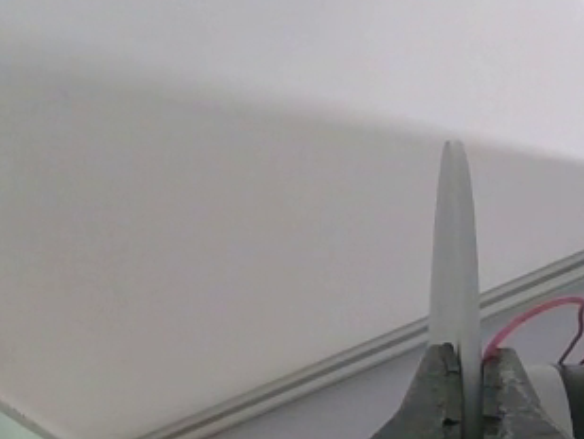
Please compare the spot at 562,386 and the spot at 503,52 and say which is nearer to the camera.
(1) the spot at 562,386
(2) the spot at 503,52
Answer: (1) the spot at 562,386
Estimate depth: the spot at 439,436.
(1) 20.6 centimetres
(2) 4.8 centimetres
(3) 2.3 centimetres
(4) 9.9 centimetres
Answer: (4) 9.9 centimetres
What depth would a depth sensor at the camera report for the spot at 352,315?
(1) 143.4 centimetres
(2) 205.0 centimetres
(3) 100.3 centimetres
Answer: (3) 100.3 centimetres
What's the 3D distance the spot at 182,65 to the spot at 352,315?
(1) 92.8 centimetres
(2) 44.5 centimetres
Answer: (2) 44.5 centimetres
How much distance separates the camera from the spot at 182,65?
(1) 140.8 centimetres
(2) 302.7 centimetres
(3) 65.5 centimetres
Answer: (3) 65.5 centimetres
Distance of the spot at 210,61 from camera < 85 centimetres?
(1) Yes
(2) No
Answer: (1) Yes
